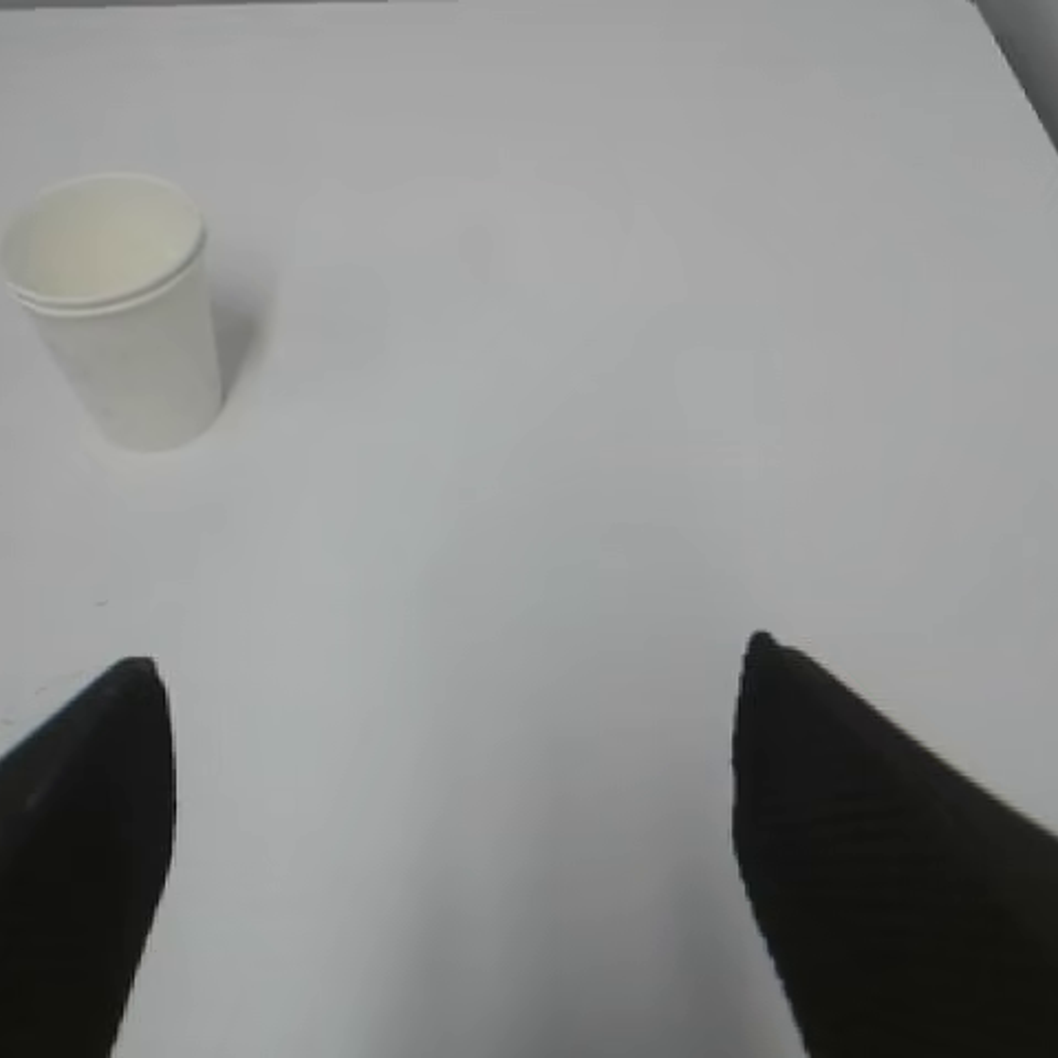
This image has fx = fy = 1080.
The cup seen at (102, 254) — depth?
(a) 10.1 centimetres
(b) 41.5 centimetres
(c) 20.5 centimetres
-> b
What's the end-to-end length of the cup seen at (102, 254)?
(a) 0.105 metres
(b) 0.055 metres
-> a
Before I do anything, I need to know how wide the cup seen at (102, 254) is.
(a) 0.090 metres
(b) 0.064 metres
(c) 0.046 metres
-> b
